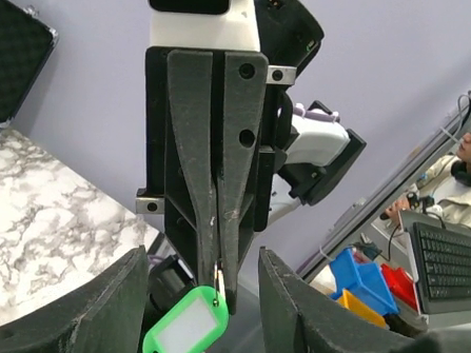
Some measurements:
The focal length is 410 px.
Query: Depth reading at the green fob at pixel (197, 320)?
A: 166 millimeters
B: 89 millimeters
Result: A
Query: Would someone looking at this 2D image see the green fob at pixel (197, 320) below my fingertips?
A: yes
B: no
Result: A
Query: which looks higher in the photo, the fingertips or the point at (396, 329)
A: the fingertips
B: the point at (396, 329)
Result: A
